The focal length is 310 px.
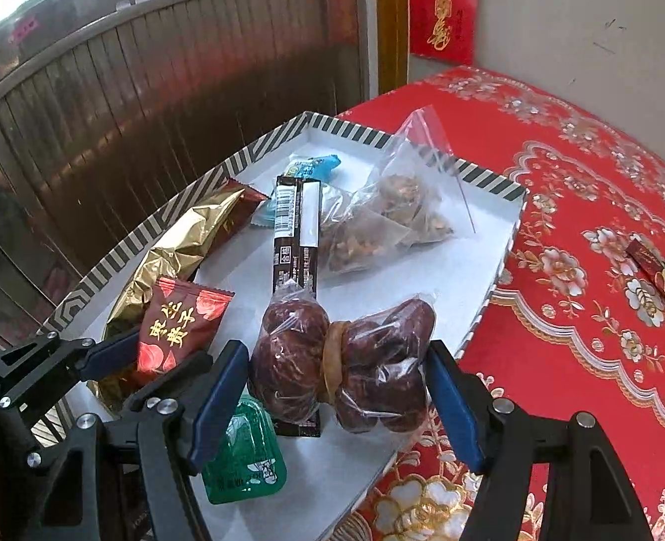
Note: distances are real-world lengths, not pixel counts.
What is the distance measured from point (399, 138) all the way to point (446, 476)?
0.20m

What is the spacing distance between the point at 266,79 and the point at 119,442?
561mm

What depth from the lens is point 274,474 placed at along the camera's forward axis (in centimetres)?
11.6

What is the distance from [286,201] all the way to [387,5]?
650mm

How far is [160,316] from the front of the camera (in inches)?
5.79

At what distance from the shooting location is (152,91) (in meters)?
0.33

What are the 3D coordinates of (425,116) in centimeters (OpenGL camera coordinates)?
(6.2, 10.2, -18.0)

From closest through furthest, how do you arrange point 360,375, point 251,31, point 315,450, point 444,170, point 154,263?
point 360,375
point 315,450
point 154,263
point 444,170
point 251,31

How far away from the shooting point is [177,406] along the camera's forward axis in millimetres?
72

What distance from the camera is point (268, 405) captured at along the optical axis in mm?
109

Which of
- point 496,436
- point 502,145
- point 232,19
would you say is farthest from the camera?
point 232,19

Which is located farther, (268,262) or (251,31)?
(251,31)

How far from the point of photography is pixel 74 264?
0.35 meters

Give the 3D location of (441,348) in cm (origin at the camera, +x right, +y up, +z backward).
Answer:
(3.9, -2.8, -10.3)

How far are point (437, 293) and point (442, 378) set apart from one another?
10.3 cm

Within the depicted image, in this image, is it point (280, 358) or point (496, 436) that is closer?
point (496, 436)

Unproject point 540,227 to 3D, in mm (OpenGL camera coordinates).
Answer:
(178, 36, -217)

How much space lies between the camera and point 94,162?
0.32m

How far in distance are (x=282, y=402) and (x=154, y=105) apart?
443 mm

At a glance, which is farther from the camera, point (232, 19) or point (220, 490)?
point (232, 19)

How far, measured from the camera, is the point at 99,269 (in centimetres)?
17.9

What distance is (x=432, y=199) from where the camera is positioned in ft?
0.64

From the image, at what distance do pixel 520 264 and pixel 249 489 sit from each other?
0.22 meters
